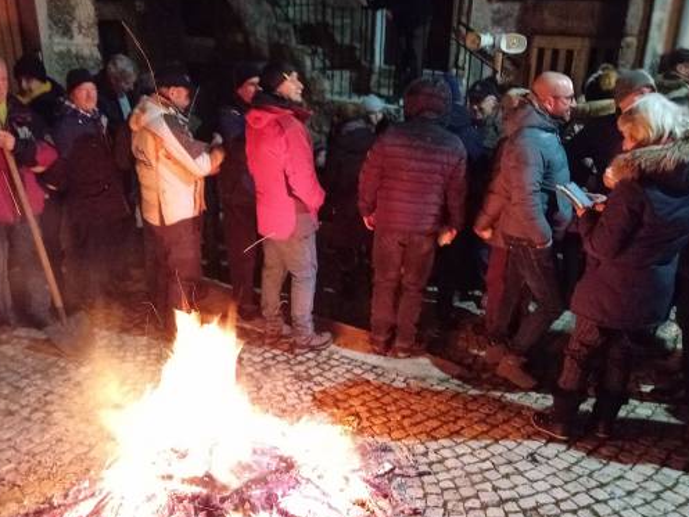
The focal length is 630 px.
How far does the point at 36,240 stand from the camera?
5675mm

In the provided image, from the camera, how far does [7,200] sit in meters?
5.55

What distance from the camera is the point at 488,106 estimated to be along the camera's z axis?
6855mm

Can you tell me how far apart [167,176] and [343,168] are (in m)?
1.80

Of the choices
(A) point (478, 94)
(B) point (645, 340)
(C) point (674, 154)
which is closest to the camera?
(C) point (674, 154)

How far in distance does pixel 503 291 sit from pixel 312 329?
182cm

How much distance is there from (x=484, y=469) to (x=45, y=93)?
5336mm

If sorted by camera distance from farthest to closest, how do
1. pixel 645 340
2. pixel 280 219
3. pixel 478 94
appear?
pixel 478 94 > pixel 280 219 > pixel 645 340

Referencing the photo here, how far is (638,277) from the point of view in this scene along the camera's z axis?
4.17 meters

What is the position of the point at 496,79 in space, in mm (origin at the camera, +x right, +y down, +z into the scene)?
(2218, -2603, 9294)

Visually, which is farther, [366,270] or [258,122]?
[366,270]

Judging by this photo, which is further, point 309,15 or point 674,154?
point 309,15

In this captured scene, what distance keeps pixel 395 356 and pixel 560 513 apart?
219cm

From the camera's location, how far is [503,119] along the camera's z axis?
5.63 m

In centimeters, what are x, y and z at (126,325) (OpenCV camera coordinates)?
(-219, 67, 626)

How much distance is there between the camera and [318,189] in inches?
218

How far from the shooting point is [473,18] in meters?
12.3

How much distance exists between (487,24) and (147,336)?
366 inches

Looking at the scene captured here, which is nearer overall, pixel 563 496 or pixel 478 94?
pixel 563 496

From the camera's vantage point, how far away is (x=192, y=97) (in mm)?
5551

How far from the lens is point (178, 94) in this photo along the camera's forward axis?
5.22 meters

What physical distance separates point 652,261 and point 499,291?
1680 millimetres

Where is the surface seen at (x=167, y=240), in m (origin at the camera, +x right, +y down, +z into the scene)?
(-1.62, -0.16, 5.70)
